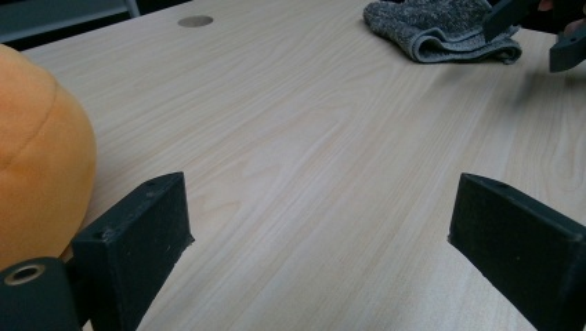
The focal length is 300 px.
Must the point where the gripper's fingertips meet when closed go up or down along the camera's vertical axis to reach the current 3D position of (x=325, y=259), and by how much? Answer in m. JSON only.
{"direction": "down", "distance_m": 0.044}

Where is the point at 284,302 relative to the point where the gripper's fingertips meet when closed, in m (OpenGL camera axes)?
(-0.014, -0.060, -0.033)

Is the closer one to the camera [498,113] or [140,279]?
[140,279]

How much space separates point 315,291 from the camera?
5.91 inches

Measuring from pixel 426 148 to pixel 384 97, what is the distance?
7.5 centimetres

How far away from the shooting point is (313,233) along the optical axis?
17.5cm

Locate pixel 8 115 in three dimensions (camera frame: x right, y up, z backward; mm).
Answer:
(-115, 21, -121)

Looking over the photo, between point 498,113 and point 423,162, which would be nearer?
point 423,162

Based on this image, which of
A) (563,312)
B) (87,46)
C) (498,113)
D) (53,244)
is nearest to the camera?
(563,312)

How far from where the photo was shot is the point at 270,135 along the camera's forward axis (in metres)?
0.24

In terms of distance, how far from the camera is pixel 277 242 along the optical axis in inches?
6.72

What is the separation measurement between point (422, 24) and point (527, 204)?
35.3 cm

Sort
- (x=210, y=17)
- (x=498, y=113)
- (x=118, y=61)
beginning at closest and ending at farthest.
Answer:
(x=498, y=113) < (x=118, y=61) < (x=210, y=17)

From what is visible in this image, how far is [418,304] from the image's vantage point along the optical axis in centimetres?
14.6

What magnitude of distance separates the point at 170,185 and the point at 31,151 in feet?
0.28

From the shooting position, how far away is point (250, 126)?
0.815ft

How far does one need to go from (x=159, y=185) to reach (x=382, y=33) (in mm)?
370

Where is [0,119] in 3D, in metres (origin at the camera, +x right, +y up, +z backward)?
(-0.116, 0.019, -0.119)

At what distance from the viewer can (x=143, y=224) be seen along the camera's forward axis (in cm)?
6.9

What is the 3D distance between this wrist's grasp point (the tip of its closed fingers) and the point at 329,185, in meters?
0.09

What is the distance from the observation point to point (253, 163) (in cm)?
21.7

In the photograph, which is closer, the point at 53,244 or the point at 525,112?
the point at 53,244

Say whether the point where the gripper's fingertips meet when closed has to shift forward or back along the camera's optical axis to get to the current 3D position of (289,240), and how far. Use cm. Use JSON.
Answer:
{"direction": "forward", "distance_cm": 5.8}

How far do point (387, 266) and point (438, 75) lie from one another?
0.23 meters

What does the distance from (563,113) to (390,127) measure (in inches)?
6.22

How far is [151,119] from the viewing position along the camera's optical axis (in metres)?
0.26

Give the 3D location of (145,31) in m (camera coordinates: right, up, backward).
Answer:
(-0.200, 0.183, -0.404)
